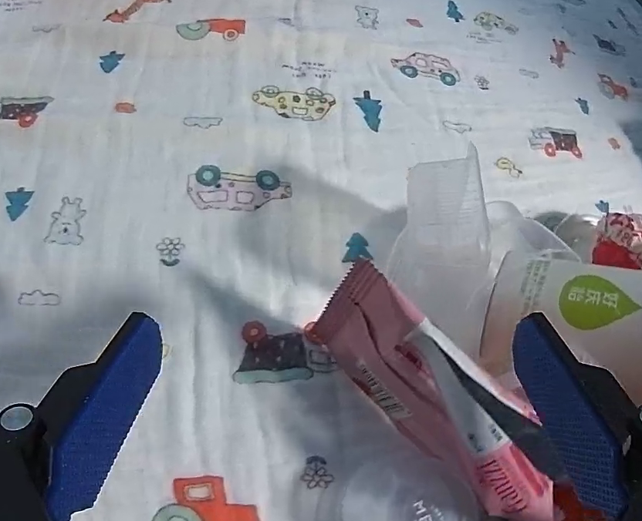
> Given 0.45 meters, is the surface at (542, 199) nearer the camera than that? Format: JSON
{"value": true}
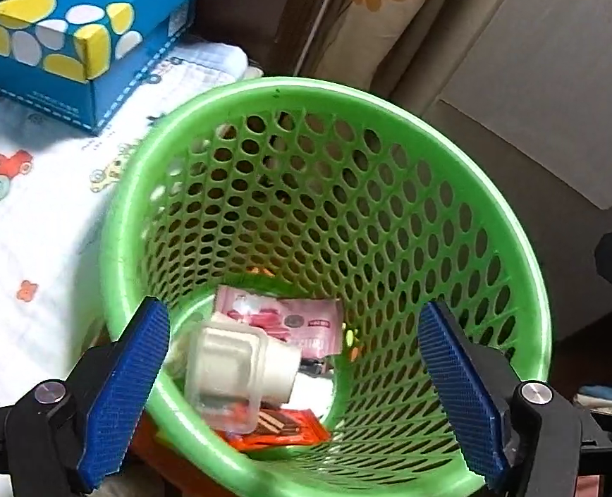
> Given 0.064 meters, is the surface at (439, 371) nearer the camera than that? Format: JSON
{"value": false}
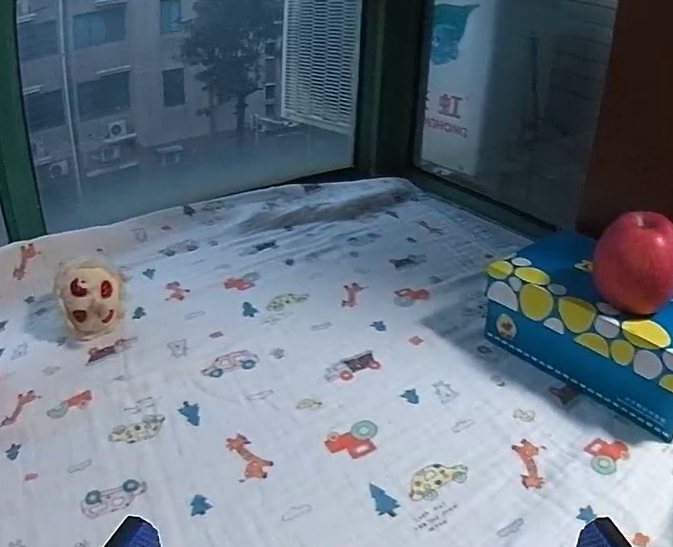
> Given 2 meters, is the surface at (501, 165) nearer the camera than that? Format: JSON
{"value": true}
